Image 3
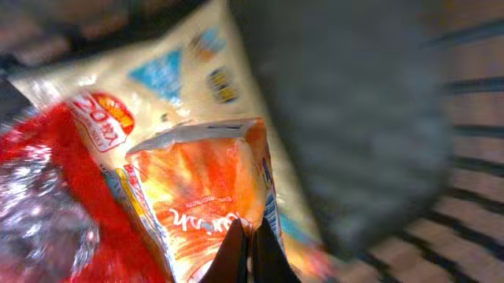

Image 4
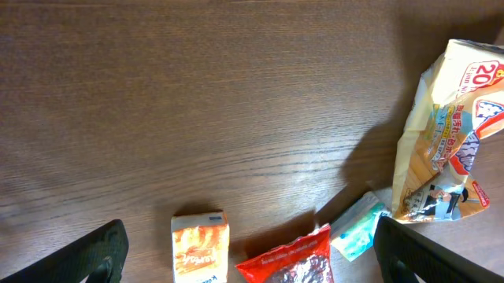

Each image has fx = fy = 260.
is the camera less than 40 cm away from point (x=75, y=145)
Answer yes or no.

yes

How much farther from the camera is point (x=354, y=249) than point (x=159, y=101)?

8.0 cm

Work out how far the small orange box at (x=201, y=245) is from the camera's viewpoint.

24.2 cm

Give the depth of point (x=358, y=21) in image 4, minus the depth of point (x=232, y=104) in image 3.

8.2 cm

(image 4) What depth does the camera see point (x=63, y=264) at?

6.5 cm

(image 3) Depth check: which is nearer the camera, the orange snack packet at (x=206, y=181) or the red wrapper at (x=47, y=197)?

the orange snack packet

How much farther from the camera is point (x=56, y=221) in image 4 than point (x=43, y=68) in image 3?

8.8 cm

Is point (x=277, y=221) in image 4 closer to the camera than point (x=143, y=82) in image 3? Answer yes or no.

no

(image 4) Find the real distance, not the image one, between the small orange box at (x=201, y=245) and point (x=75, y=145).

14.1 cm

